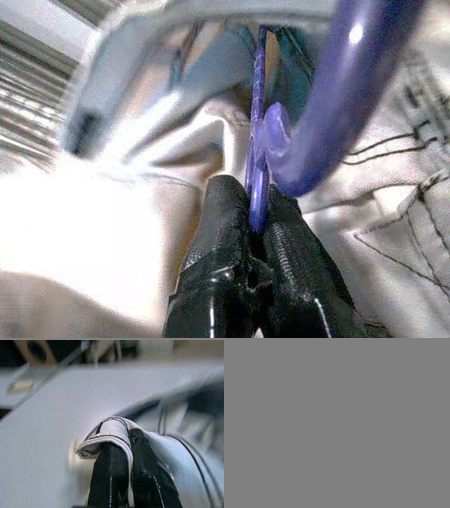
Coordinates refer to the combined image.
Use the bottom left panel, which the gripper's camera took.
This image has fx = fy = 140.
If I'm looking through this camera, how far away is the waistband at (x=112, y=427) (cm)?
8.0 cm.
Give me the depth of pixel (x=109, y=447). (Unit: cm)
6.7 cm.
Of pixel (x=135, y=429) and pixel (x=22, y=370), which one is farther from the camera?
Pixel (x=22, y=370).
